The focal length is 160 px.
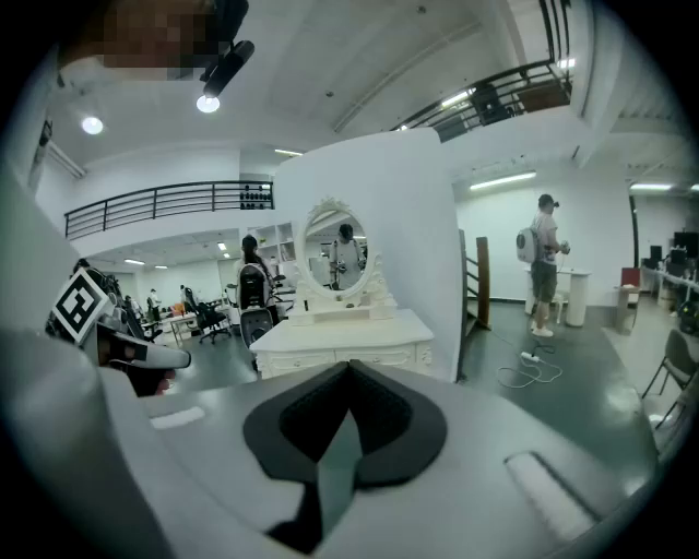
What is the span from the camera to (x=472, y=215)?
276.1 centimetres

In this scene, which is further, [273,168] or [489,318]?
[273,168]

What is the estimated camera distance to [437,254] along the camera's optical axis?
105.5 cm

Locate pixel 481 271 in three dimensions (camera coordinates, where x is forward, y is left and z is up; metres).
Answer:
(1.972, -1.881, 0.111)

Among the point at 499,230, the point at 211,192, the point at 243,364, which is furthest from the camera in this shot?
the point at 211,192

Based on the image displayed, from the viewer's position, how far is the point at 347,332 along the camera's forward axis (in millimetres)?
895

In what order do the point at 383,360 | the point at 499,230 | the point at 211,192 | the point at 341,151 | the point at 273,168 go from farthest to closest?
the point at 273,168 → the point at 211,192 → the point at 499,230 → the point at 341,151 → the point at 383,360

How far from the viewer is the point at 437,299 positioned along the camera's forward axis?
1092 mm

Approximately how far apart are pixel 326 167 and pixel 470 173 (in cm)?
266.3

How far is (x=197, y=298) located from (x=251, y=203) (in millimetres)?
2708

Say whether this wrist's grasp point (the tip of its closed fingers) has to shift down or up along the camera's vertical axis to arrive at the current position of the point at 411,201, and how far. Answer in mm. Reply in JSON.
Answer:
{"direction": "up", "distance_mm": 623}

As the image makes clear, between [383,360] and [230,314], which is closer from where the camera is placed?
[383,360]

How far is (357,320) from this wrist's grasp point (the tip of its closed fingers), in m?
0.98

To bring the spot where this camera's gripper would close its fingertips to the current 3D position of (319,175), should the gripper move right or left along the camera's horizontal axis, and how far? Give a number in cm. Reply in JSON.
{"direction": "left", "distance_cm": 35.8}

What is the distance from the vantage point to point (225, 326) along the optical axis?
119.77 inches

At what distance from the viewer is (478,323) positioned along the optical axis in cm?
204.1

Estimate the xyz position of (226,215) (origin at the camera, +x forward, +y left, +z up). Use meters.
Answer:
(3.327, 2.939, 1.538)

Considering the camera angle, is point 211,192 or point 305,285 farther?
point 211,192

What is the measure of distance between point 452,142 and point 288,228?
3089mm

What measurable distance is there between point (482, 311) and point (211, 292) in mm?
6195

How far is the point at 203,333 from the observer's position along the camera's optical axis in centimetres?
291.4

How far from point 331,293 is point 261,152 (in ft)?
17.26

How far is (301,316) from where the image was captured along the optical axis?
1.06 m

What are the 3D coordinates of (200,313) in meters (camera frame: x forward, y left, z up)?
(2.543, 2.868, -0.676)

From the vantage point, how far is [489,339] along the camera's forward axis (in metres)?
1.66

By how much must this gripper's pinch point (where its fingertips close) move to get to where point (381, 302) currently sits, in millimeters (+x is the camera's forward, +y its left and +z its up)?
(946, -224, -102)

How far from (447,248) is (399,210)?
456 millimetres
